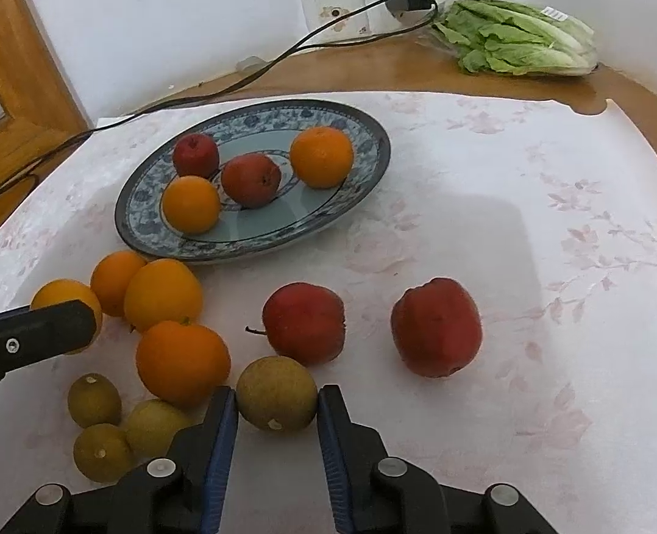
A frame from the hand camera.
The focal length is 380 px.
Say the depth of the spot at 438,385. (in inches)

5.1 inches from the camera.

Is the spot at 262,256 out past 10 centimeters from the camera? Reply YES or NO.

YES.

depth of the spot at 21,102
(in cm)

Roughly 33.7 centimeters from the viewpoint.

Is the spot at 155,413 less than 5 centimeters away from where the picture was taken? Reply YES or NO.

NO.

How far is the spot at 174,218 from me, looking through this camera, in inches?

About 7.4 inches from the camera.

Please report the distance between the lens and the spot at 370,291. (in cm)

I'd estimate 16.4 centimeters.

